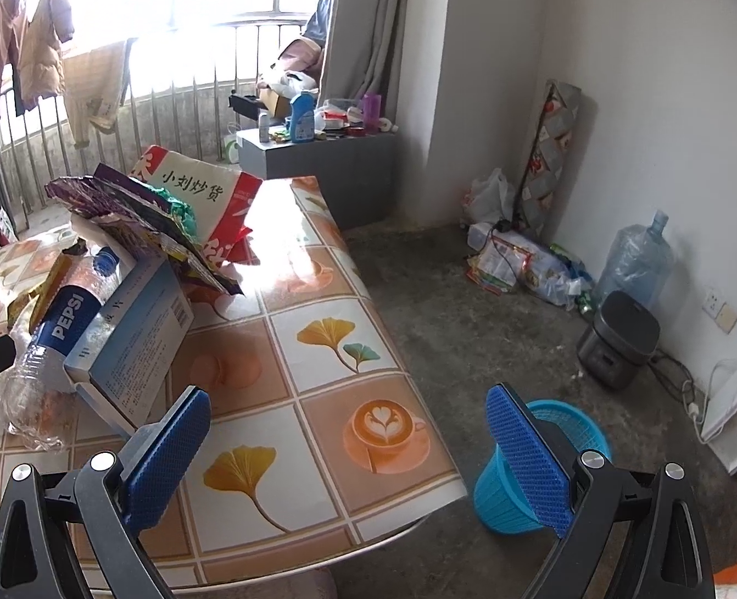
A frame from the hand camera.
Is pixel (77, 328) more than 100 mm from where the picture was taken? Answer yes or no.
yes
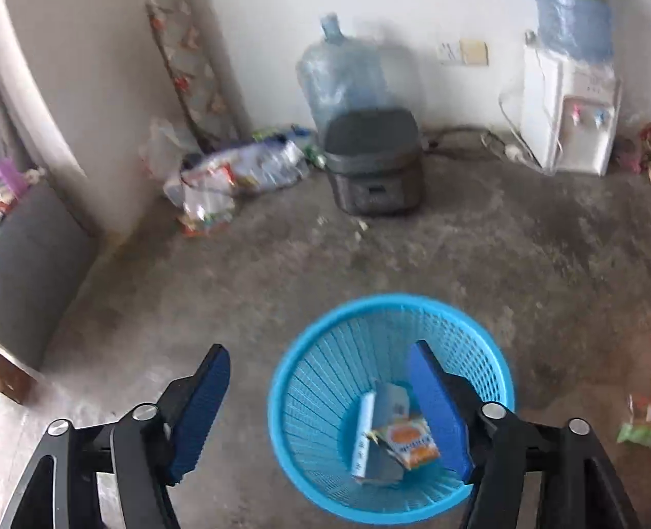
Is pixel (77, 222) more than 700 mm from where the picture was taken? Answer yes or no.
yes
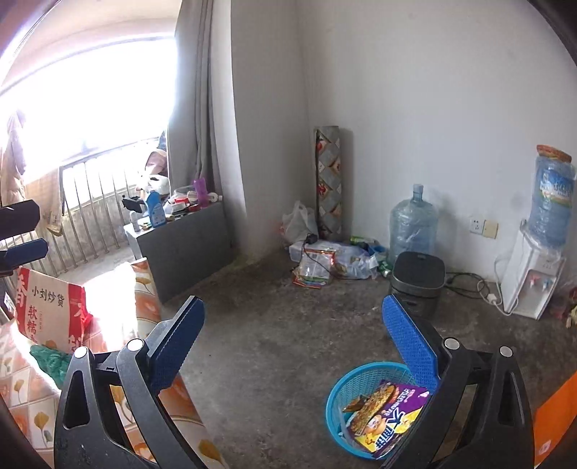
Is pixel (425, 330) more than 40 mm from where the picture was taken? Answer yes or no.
yes
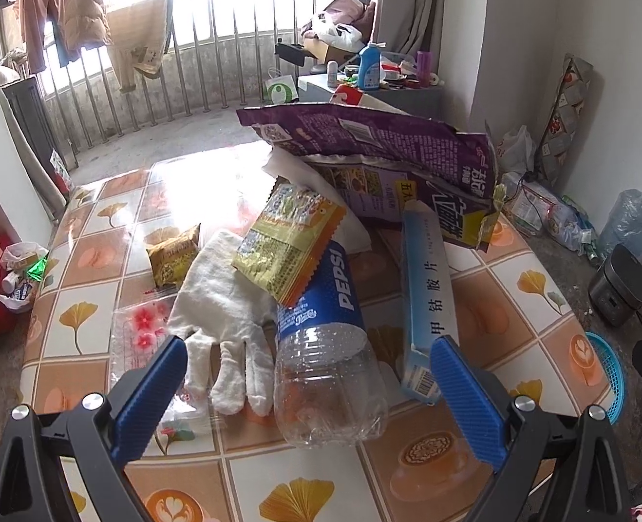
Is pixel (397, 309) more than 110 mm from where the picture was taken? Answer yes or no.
yes
